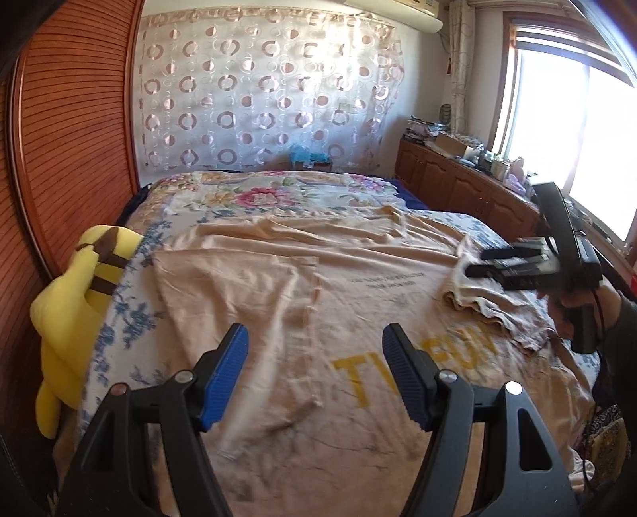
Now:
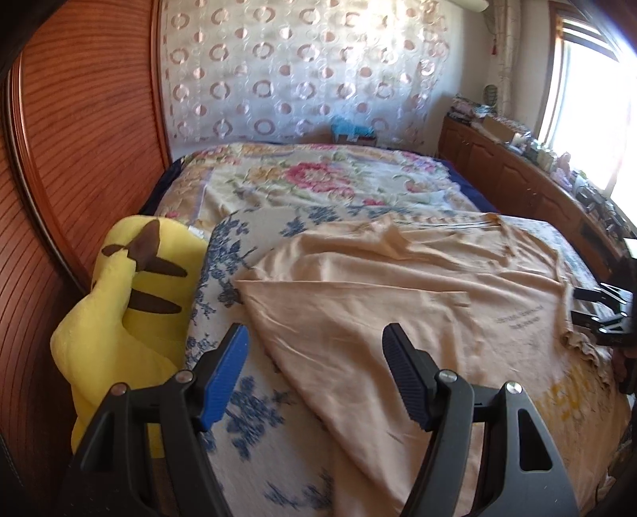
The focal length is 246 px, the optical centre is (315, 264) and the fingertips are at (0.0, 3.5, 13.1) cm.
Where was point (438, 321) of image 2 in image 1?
[281, 274]
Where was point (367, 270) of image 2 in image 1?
[237, 244]
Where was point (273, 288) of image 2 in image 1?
[170, 254]
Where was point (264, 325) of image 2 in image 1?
[158, 272]
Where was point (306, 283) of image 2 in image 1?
[189, 250]
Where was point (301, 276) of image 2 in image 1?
[189, 247]
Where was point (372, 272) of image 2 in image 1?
[241, 245]
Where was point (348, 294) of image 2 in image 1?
[213, 255]
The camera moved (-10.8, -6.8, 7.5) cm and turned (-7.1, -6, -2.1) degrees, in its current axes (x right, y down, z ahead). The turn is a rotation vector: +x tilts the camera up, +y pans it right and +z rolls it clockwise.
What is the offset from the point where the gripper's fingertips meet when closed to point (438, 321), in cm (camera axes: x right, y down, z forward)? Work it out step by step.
Same point in image 1: (281, 274)
Lens distortion: too large to triangulate
Depth ≈ 17.7 cm
Right of the camera ≈ 9.9 cm
Down from the camera ≈ 4.6 cm
Offset = (right, down, depth) - fingertips = (9.9, 4.6, 17.7) - (0.0, 3.5, 13.1) = (9.9, 1.1, 4.6) cm
Between the fingers? no
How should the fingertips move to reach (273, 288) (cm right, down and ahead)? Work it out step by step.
Same point in image 1: (170, 254)
Lens distortion: too large to triangulate
Depth ≈ 18.8 cm
Right of the camera = (x - centre x) · depth / focal length = (273 - 315) · 18.8 / 246 = -3.2 cm
Down from the camera = (y - centre y) · depth / focal length = (288 - 264) · 18.8 / 246 = 1.8 cm
Offset = (right, down, depth) - fingertips = (-3.2, 1.8, 18.8) - (0.0, 3.5, 13.1) = (-3.2, -1.7, 5.7) cm
Between the fingers? no
